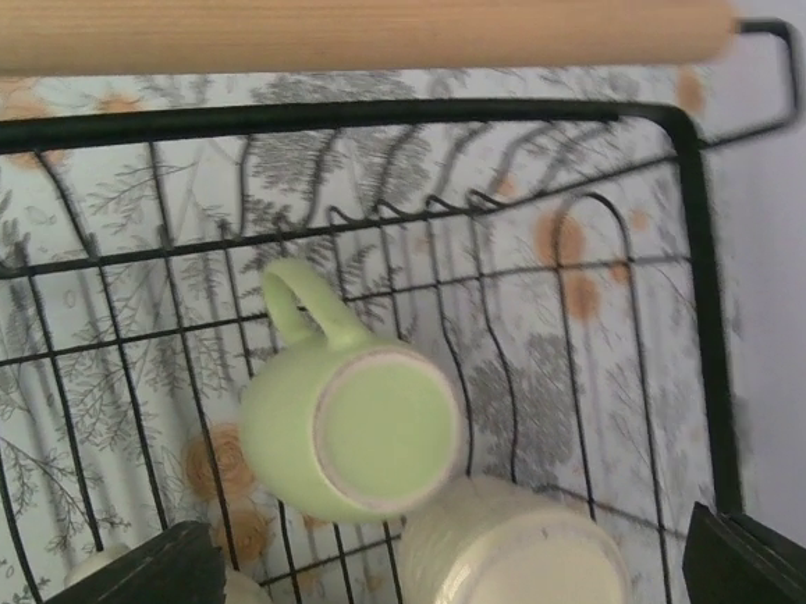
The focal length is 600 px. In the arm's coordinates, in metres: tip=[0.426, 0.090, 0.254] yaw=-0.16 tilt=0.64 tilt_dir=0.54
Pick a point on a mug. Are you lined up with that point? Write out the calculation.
Mug: at (351, 444)
Where the gripper would land if it went straight down: (288, 422)
Offset right in the image ≈ 0.017 m
Offset up in the image ≈ -0.006 m
Image right, in the arm's axes = (cos(yaw), sin(yaw)) = (cos(-0.16), sin(-0.16)) = (0.987, -0.159)
Image up, in the arm's axes = (-sin(yaw), cos(yaw)) = (0.159, 0.987)
Move = offset right · image right + offset up · image up = 0.017 · (0.987, -0.159) + (-0.006) · (0.159, 0.987) = (0.016, -0.009) m
Goal = tip + move = (0.426, 0.090) + (0.016, -0.009) = (0.442, 0.081) m
Length of the move = √(0.016² + (-0.009)²) = 0.018 m
Lined up (within 0.02 m)? 0.018 < 0.02, so yes
